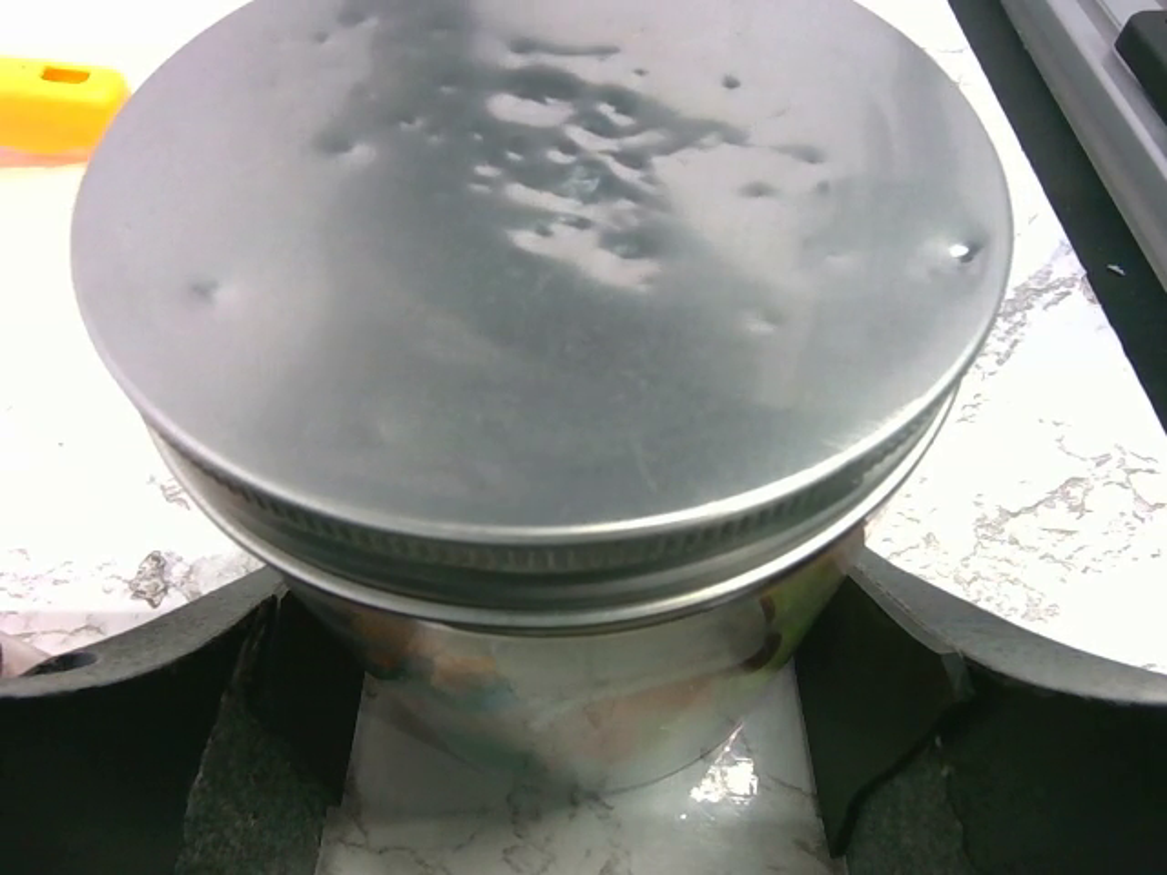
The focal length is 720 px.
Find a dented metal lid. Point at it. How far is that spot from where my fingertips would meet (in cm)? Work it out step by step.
Where the fingertips would meet: at (585, 530), depth ≈ 14.9 cm
Dented metal lid: at (531, 274), depth ≈ 5.7 cm
Forward = object depth − fingertip depth = 5.7 − 14.9 = -9.2 cm
Right of the fingertips ≈ -0.3 cm
Down from the fingertips ≈ -3.2 cm
Straight-line distance = √(forward² + right² + down²) = √((-9.2)² + (-0.3)² + (-3.2)²) = 9.7 cm
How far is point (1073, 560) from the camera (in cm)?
15.0
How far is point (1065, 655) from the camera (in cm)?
7.7
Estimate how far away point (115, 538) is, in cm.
15.7
